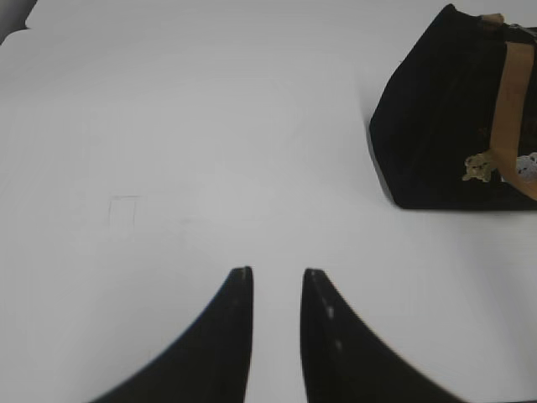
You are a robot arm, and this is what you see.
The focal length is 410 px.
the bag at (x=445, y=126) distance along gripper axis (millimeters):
242
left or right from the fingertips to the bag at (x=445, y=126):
right
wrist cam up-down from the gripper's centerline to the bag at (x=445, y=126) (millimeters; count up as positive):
+1
